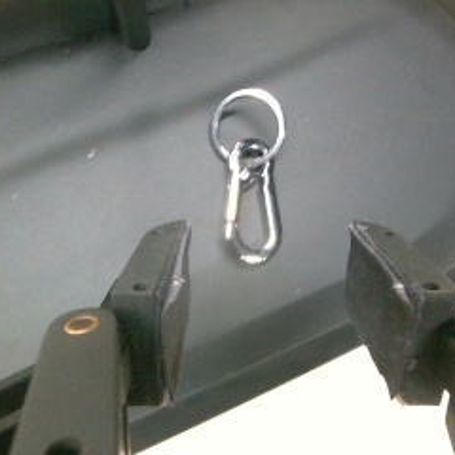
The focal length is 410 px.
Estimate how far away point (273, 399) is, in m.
0.158
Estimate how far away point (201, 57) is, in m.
0.173
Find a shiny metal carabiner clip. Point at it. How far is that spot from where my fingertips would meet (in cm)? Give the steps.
Where the fingertips would meet: at (264, 255), depth ≈ 11.4 cm
Shiny metal carabiner clip: at (247, 177), depth ≈ 16.8 cm
Forward = object depth - fingertip depth = 16.8 - 11.4 = 5.4 cm
Right of the fingertips ≈ -0.2 cm
Down from the fingertips ≈ -2.8 cm
Distance = √(forward² + right² + down²) = √(5.4² + (-0.2)² + (-2.8)²) = 6.1 cm
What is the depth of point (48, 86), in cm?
16.4
